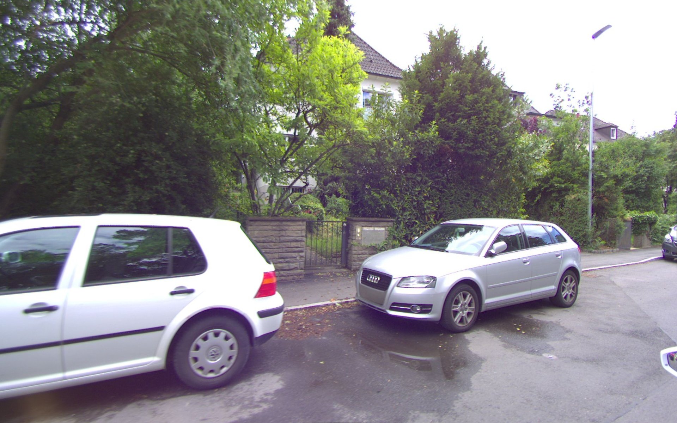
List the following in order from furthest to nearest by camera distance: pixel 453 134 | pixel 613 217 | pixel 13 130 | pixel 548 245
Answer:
pixel 613 217 > pixel 453 134 > pixel 13 130 > pixel 548 245

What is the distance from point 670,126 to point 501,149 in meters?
40.8

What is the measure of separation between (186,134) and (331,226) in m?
7.54

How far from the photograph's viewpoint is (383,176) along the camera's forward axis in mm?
7885

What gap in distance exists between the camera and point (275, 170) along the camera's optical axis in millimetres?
6764

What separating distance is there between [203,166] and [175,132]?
1.19 meters

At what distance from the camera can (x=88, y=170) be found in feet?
17.9

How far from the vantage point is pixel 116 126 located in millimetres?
5509

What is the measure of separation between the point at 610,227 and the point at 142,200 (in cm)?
1634

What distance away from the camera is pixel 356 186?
26.9 ft

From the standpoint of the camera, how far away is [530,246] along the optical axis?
5.43 meters

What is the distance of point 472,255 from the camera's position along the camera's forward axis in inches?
186

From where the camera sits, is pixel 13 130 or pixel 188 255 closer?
pixel 188 255

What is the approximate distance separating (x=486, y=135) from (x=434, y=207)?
7.06ft

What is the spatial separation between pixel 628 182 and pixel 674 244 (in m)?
11.6

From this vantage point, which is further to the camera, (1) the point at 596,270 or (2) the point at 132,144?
(1) the point at 596,270

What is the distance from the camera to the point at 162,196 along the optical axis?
243 inches

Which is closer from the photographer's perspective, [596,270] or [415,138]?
[415,138]

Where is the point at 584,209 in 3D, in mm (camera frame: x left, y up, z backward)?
(-9759, 181, -13920)

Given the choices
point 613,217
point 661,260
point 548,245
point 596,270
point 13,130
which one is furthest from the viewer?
point 613,217

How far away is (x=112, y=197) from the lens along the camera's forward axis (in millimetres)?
5761

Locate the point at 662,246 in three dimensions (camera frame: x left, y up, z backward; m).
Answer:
(-10.89, -1.07, -11.75)

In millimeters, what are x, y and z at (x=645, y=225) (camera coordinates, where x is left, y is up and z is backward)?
(-13652, -475, -15591)
